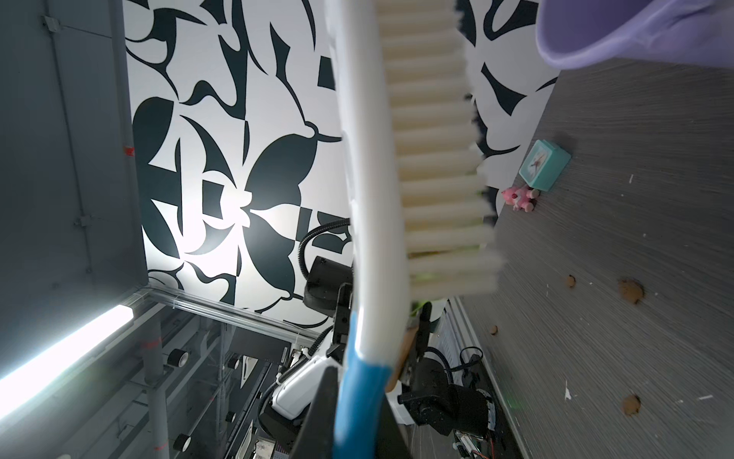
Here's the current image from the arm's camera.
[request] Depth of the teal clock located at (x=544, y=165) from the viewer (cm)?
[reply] 39.5 cm
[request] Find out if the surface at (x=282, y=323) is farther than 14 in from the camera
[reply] yes
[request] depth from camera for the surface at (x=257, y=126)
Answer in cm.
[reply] 62.2 cm
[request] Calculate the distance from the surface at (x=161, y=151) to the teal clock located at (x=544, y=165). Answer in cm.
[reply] 84.7 cm
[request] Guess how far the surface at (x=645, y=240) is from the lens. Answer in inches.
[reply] 10.1 in
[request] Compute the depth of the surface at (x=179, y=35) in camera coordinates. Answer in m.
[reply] 0.576 m
